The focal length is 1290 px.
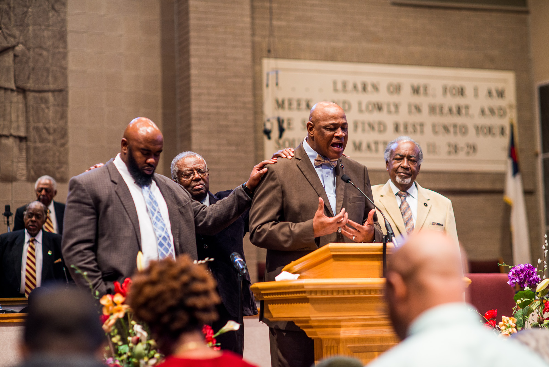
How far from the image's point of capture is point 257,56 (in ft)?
57.3

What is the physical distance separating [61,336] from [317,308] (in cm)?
292

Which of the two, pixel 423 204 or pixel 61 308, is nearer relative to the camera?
pixel 61 308

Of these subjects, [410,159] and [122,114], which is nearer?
[410,159]

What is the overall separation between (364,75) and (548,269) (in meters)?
3.73

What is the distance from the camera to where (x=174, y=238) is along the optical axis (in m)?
6.03

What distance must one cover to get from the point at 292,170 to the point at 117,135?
399 inches

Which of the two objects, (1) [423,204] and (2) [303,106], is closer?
(1) [423,204]

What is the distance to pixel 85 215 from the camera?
5695 millimetres

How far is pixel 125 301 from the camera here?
16.2ft

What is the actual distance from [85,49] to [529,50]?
7.26 m

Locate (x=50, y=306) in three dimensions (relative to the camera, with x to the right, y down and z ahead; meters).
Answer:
(-0.43, 0.24, 2.48)

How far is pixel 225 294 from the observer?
7273mm

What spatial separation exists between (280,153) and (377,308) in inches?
71.6

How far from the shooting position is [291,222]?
21.6 ft

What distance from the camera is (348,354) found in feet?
17.3

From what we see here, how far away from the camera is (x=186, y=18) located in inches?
663

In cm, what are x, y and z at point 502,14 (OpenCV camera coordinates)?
(349, -259, 1975)

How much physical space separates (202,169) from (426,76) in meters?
11.1

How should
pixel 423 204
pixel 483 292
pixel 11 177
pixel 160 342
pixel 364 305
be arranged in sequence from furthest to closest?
pixel 11 177
pixel 483 292
pixel 423 204
pixel 364 305
pixel 160 342

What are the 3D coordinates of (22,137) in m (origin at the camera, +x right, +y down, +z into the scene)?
(-3.09, -0.56, 15.74)

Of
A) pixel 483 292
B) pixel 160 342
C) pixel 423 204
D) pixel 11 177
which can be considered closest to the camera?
pixel 160 342

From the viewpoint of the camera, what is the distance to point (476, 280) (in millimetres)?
10555
